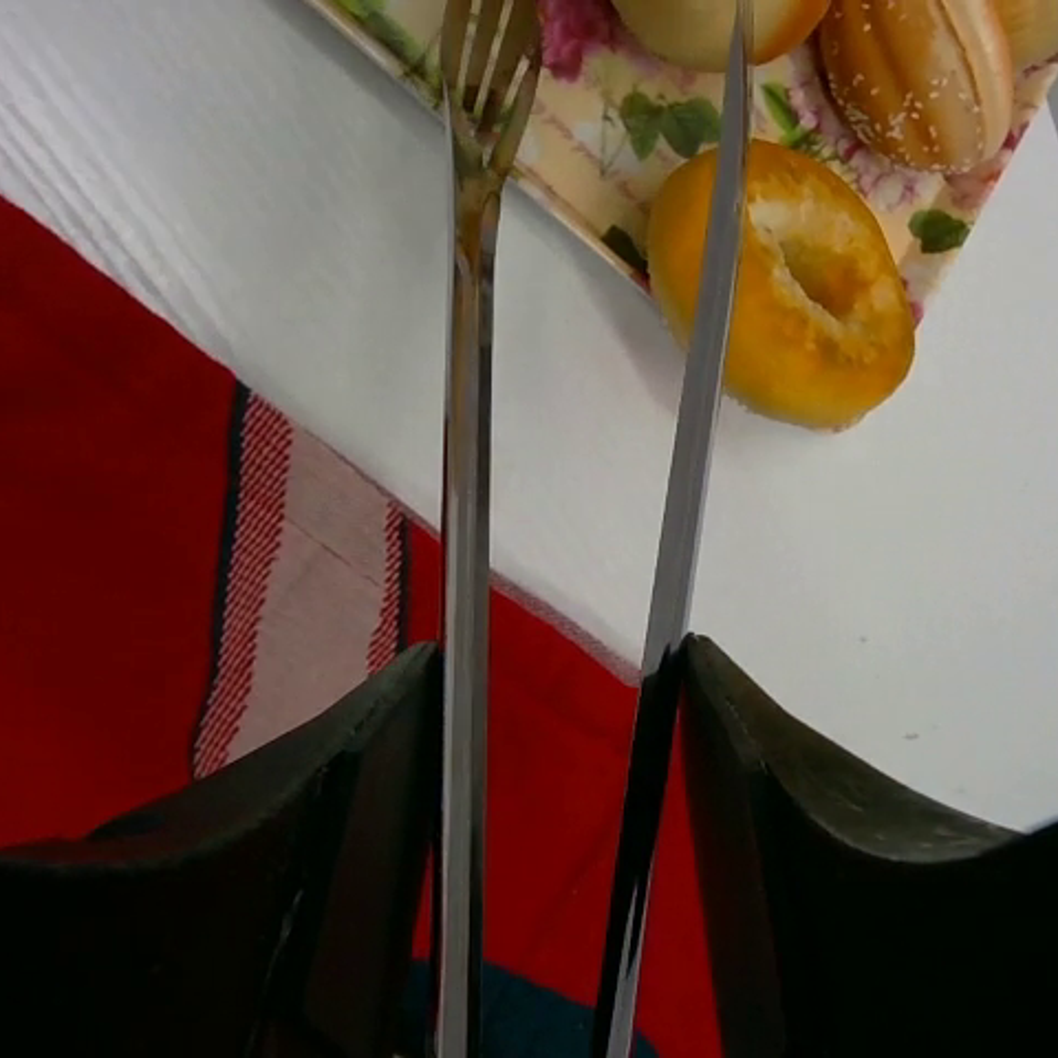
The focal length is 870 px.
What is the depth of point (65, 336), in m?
0.197
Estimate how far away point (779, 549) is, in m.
0.319
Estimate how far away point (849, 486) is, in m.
0.330
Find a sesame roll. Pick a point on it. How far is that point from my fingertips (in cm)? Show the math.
Where the fingertips would meet: at (562, 648), depth ≈ 14.9 cm
Sesame roll: at (920, 76), depth ≈ 25.9 cm
Ahead = object depth − fingertip depth = 25.9 − 14.9 = 11.0 cm
Right of the fingertips ≈ 10.3 cm
Down from the fingertips ≈ -15.7 cm
Distance = √(ahead² + right² + down²) = √(11.0² + 10.3² + (-15.7)²) = 21.8 cm
